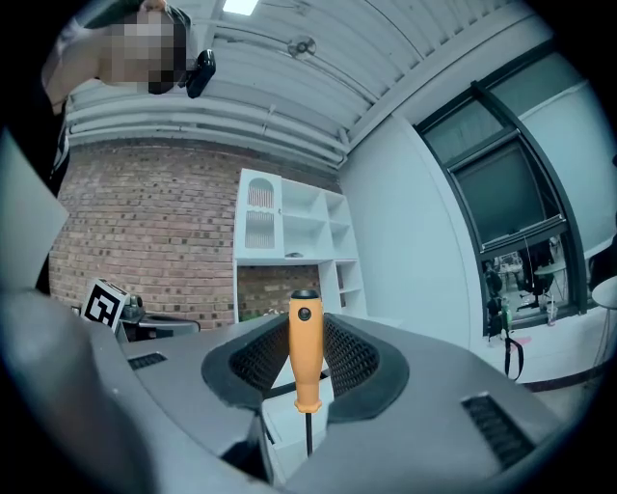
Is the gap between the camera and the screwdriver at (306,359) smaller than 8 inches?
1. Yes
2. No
1
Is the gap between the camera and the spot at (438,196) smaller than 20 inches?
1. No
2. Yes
1
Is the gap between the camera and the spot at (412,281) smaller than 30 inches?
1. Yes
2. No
2
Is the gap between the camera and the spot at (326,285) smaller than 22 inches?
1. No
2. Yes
1
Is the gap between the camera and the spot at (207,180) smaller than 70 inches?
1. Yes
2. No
1
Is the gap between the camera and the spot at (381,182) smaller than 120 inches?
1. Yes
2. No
1
